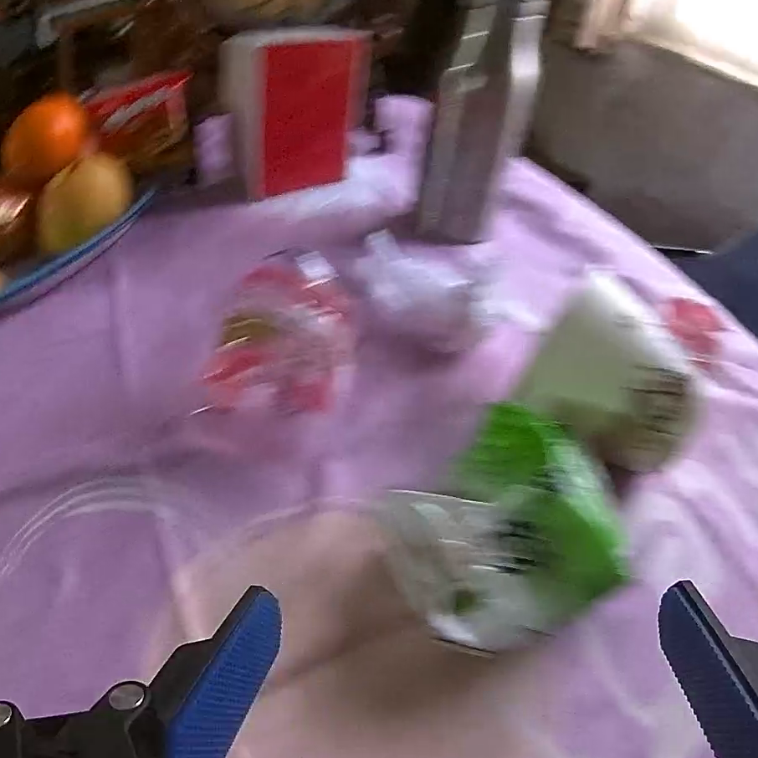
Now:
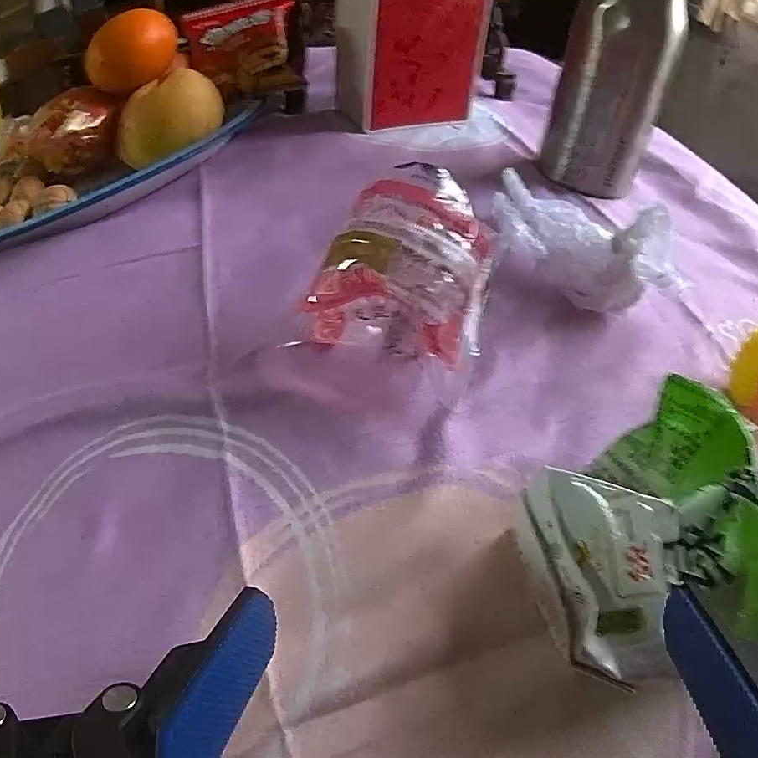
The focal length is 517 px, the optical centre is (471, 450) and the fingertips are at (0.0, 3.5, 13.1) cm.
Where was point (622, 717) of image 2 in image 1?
[491, 681]
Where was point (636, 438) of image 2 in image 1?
[467, 457]
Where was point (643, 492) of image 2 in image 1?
[469, 499]
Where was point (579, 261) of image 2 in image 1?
[431, 312]
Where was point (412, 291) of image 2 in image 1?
[290, 359]
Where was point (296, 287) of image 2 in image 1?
[200, 359]
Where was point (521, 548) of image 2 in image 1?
[392, 555]
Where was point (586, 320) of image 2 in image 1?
[444, 361]
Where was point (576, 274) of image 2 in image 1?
[430, 324]
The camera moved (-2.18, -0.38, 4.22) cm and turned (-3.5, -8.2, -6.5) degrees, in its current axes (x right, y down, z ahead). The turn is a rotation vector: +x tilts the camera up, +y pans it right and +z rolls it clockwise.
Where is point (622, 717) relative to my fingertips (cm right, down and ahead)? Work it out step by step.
Same point in image 1: (491, 681)
Lens distortion: too large to triangulate
Depth ≈ 13.9 cm
Right of the camera ≈ 4.7 cm
Down from the camera ≈ 8.2 cm
From the fingertips = (right, down, depth) − fingertips = (4.7, 8.2, 13.9) − (0.0, 3.5, 13.1) = (4.7, 4.7, 0.8) cm
Between the fingers? no
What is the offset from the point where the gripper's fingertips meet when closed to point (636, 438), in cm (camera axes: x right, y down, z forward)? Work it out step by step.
Same point in image 1: (467, 457)
Lens distortion: small
Without the rotation = (467, 457) rotated by (3.5, 8.2, 6.5) degrees = (542, 429)
Disparity in x = 542 − 636 = -94 px
Pixels from centre = 542 − 471 = 71 px
Depth = (focal length × move right − pixels from centre × move ahead) / disparity = (517 × (-2.18) − 71 × 4.22) / (-94) = (-1127.06 − 299.62) / (-94) = -1426.68 / (-94) = 15.2 cm
Right of the camera ≈ 5.0 cm
Down from the camera ≈ -0.4 cm
From the fingertips = (right, down, depth) − fingertips = (5.0, -0.4, 15.2) − (0.0, 3.5, 13.1) = (5.0, -3.9, 2.1) cm
Between the fingers? no
